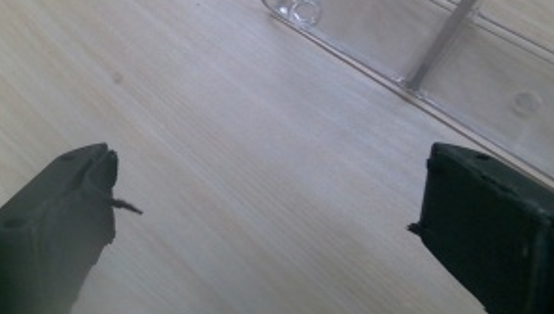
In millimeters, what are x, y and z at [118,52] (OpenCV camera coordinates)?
(-85, -56, 209)

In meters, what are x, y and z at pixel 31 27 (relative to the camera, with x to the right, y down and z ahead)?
(-0.142, -0.075, 0.220)

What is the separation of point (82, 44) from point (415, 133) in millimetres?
176

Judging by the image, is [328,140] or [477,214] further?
[328,140]

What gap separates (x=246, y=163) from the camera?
0.19 metres

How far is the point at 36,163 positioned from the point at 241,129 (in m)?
0.11

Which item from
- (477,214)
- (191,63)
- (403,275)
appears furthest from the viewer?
(191,63)

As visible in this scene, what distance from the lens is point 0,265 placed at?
5.9 cm

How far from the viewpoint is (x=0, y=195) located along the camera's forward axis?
0.21 meters

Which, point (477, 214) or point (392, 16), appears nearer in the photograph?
point (477, 214)

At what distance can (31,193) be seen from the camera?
0.227ft

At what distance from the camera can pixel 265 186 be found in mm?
189

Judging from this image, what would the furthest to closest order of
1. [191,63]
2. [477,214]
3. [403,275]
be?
[191,63], [403,275], [477,214]

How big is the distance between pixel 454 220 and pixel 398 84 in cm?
11.0

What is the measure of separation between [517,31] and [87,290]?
0.745 ft

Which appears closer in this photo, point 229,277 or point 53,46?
point 229,277

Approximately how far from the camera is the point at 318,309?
17.8 cm

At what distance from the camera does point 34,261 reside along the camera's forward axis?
0.06 m

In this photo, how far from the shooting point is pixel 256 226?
0.19 metres

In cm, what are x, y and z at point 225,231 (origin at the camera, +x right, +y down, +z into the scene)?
(-2.4, 3.4, 18.8)

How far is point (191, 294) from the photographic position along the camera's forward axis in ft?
0.61

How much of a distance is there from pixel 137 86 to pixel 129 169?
0.142 ft
